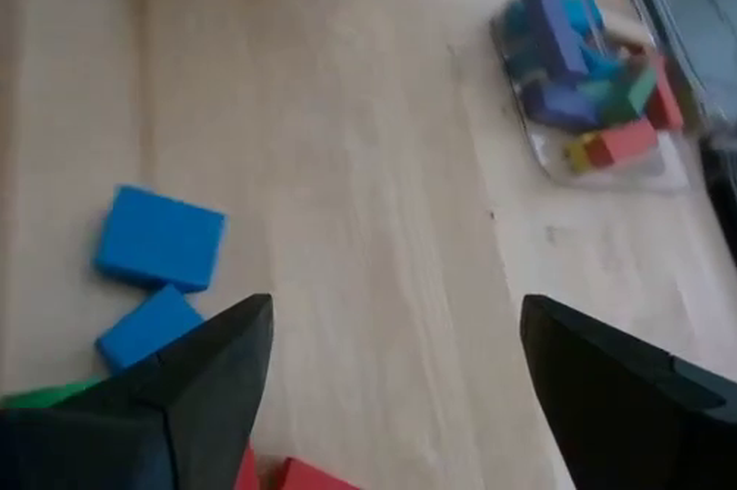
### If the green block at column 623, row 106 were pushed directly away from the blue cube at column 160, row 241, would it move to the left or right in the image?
right

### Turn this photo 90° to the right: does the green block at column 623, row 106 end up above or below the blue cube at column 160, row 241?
below

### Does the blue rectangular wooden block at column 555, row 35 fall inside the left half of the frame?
no

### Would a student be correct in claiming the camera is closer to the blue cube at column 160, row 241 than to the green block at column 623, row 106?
yes

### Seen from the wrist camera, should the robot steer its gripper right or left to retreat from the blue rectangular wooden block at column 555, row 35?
left

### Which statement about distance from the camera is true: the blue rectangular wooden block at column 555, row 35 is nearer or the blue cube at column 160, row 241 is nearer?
the blue cube is nearer

